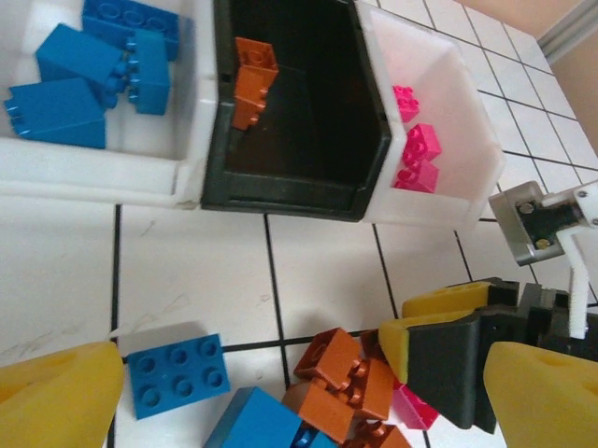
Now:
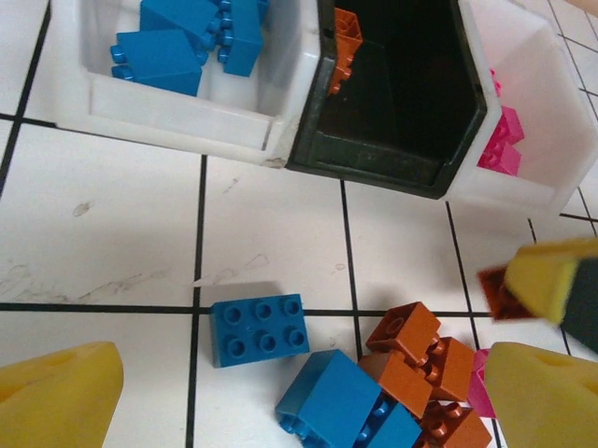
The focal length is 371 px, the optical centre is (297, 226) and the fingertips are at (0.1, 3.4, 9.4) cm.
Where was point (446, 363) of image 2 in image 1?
[367, 384]
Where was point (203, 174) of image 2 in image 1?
[117, 224]
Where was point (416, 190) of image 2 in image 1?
[334, 216]
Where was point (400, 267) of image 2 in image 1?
[327, 290]
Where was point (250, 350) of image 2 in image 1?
[167, 398]
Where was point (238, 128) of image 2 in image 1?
[143, 175]
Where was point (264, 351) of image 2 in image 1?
[182, 397]
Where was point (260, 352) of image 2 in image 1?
[177, 399]
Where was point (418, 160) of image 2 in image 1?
[331, 188]
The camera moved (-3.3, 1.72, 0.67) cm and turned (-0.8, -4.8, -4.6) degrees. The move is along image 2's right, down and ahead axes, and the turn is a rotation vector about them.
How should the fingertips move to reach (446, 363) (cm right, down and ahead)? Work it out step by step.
Same point in image 1: (367, 384)
Lens distortion: small
Without the rotation = (367, 384) rotated by (0.8, 4.8, 4.6) degrees = (386, 387)
Shift in x = 386 - 446 = -60 px
Pixels from centre = 386 - 297 = 89 px
Depth = (focal length * move right - pixels from centre * move ahead) / shift = (371 * (-3.3) - 89 * 0.67) / (-60) = (-1224.3 - 59.63) / (-60) = -1283.93 / (-60) = 21.4 cm
Right of the camera = (x - centre x) * depth / focal length = (446 - 297) * 21.4 / 371 = 8.6 cm
Down from the camera = (y - centre y) * depth / focal length = (363 - 226) * 21.4 / 371 = 7.9 cm
Offset = (right, down, depth) - fingertips = (8.6, 7.9, 21.4) - (0.1, 3.4, 9.4) = (8.5, 4.5, 12.0) cm
Is that point where the fingertips would close? no
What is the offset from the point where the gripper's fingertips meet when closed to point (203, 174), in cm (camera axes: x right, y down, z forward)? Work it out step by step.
Same point in image 1: (117, 224)
Lens distortion: small
Without the rotation = (117, 224) rotated by (0.8, 4.8, 4.6) degrees = (155, 206)
Shift in x = 155 - 203 = -48 px
Pixels from centre = 155 - 297 = -142 px
Depth = (focal length * move right - pixels from centre * move ahead) / shift = (371 * (-3.3) - (-142) * 0.67) / (-48) = (-1224.3 - (-95.14)) / (-48) = -1129.16 / (-48) = 23.5 cm
Right of the camera = (x - centre x) * depth / focal length = (203 - 297) * 23.5 / 371 = -6.0 cm
Down from the camera = (y - centre y) * depth / focal length = (174 - 226) * 23.5 / 371 = -3.3 cm
Offset = (right, down, depth) - fingertips = (-6.0, -3.3, 23.5) - (0.1, 3.4, 9.4) = (-6.1, -6.7, 14.1) cm
Is that point where the fingertips would close? no
